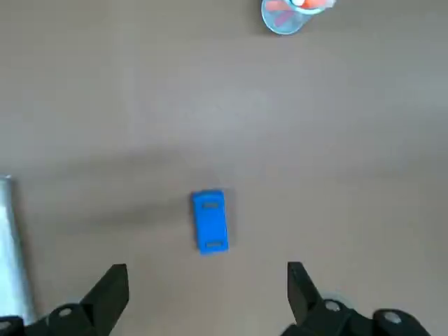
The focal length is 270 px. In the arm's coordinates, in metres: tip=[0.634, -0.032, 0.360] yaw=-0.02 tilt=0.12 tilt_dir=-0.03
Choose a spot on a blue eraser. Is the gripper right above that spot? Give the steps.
Blue eraser: at (208, 204)
Going straight down, the gripper lands at: (198, 177)
Error right in the picture ≈ 0.017 m
Error up in the picture ≈ -0.045 m
Picture right, in the arm's axes = (cos(yaw), sin(yaw)) = (cos(-0.02), sin(-0.02)) = (1.000, -0.020)
Picture up, in the arm's axes = (-sin(yaw), cos(yaw)) = (0.020, 1.000)
Move = error right × picture right + error up × picture up = 0.017 × (1.000, -0.020) + (-0.045) × (0.020, 1.000) = (0.016, -0.045) m
New position = tip + move = (0.634, -0.032) + (0.016, -0.045) = (0.650, -0.077) m
Distance to move = √(0.016² + (-0.045)²) = 0.048 m
Lined up (within 0.02 m)? 0.048 ≥ 0.02, so no
